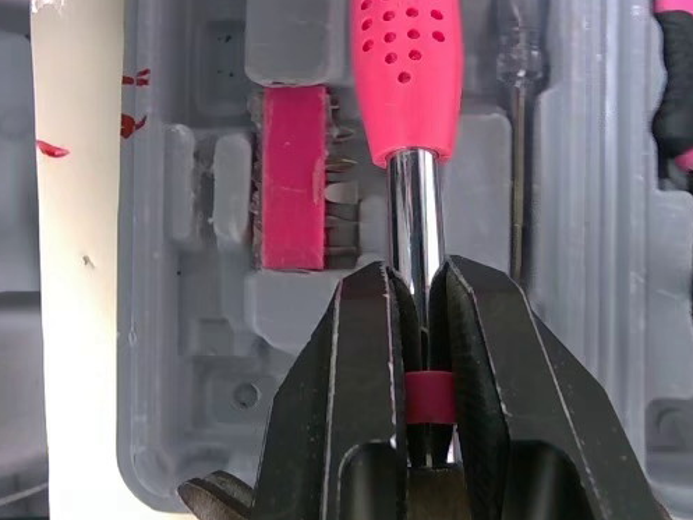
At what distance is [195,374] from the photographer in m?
0.146

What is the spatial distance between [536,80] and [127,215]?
0.345ft

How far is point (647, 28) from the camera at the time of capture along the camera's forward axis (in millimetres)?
119

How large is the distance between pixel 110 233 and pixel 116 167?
0.74 inches

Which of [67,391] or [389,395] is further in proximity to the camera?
[67,391]

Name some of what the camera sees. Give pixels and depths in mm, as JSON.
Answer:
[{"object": "hammer", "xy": [403, 35], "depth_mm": 101}, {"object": "thin screwdriver", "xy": [519, 41], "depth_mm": 127}]

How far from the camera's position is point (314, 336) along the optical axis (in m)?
0.074

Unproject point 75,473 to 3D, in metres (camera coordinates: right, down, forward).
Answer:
(-0.078, 0.061, 0.160)

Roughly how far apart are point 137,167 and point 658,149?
127mm

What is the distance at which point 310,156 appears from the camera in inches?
5.20

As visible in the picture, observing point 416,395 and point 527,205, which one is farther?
point 527,205

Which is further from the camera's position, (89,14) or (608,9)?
(89,14)

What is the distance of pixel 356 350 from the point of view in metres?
0.068

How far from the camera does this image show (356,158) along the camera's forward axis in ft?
0.447

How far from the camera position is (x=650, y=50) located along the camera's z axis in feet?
0.391

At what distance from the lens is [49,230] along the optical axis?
15.9cm

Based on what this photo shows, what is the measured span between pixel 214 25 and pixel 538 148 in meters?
0.088

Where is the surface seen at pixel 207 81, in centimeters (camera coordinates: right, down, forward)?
(-3.6, -4.6, 14.0)
